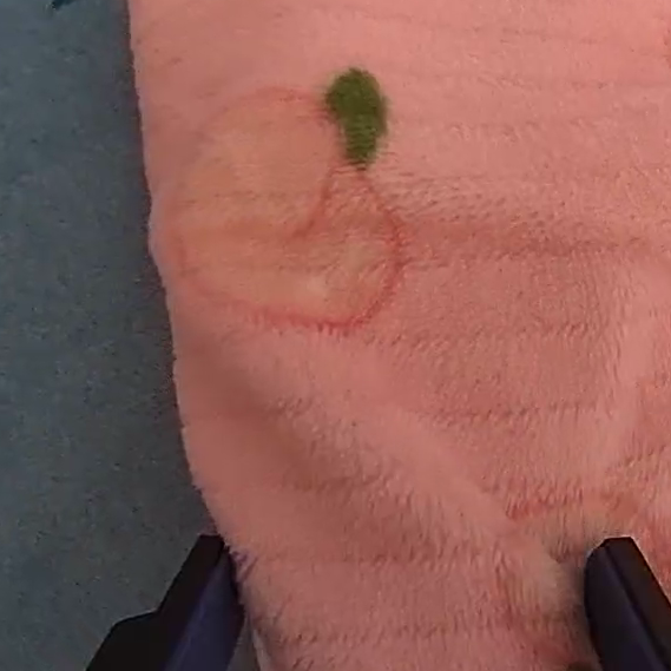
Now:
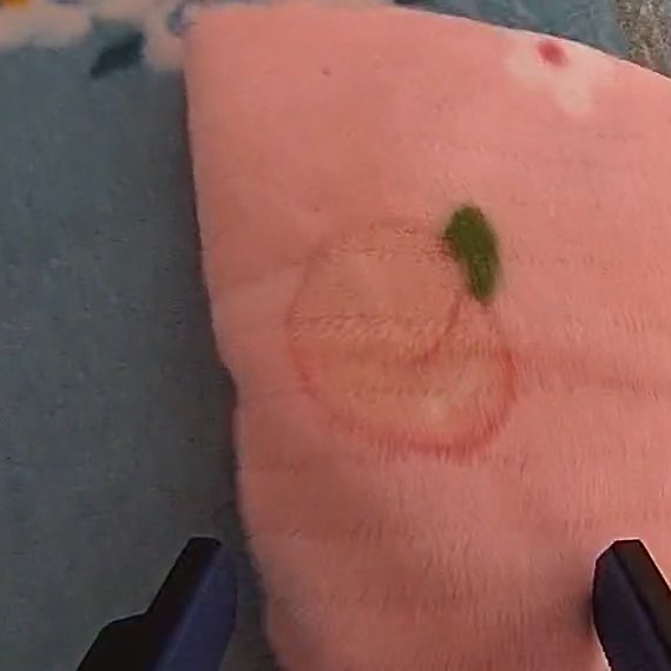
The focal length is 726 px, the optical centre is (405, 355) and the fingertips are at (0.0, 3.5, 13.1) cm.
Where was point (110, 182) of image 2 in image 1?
[78, 99]
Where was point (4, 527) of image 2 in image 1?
out of view
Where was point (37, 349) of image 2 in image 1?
[14, 264]
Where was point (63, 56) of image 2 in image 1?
out of view
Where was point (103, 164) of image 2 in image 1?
[75, 85]
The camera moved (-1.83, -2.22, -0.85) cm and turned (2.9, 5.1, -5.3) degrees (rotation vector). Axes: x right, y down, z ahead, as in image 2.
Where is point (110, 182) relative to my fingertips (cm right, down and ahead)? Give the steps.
Same point in image 1: (78, 99)
Lens distortion: too large to triangulate
Depth by eye ≈ 17.1 cm
Right of the camera ≈ -7.6 cm
Down from the camera ≈ -4.4 cm
From the fingertips = (right, down, depth) - fingertips = (-7.6, -4.4, 17.1) - (0.0, 3.5, 13.1) = (-7.6, -7.9, 4.0) cm
Between the fingers? no
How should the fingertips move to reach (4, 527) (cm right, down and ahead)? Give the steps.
Same point in image 1: out of view, so can't triangulate
Depth by eye ≈ 14.6 cm
Right of the camera ≈ -9.3 cm
Down from the camera ≈ 4.0 cm
From the fingertips = (right, down, depth) - fingertips = (-9.3, 4.0, 14.6) - (0.0, 3.5, 13.1) = (-9.3, 0.5, 1.5) cm
Between the fingers? no
